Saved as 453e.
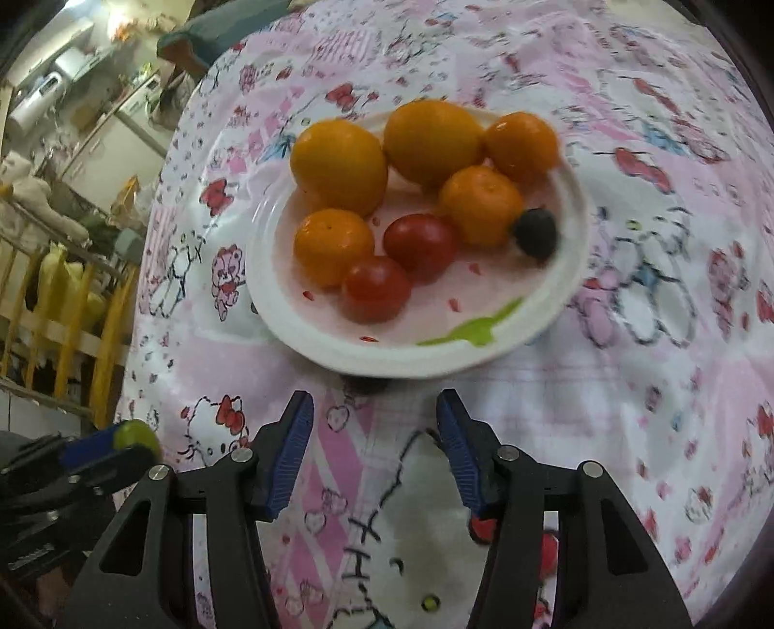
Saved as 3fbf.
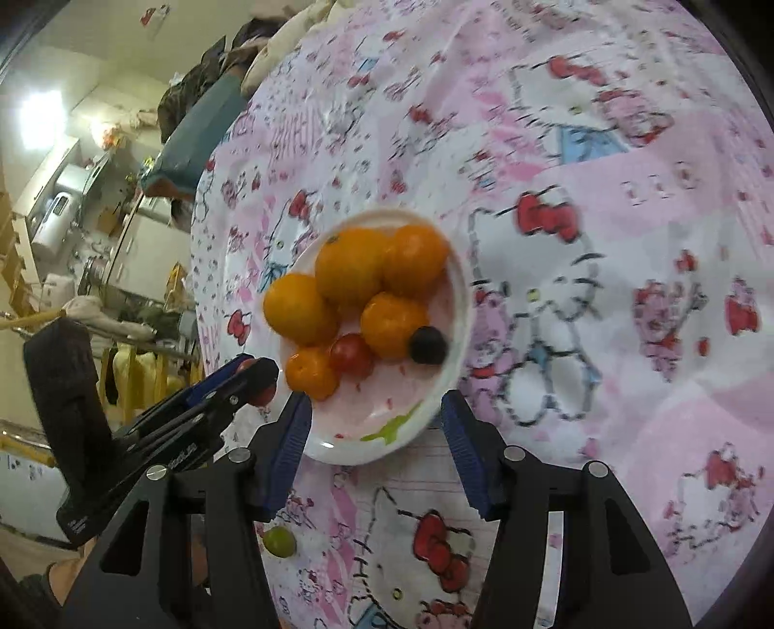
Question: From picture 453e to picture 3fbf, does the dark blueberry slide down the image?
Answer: Yes

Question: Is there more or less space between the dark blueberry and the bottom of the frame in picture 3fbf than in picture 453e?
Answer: Less

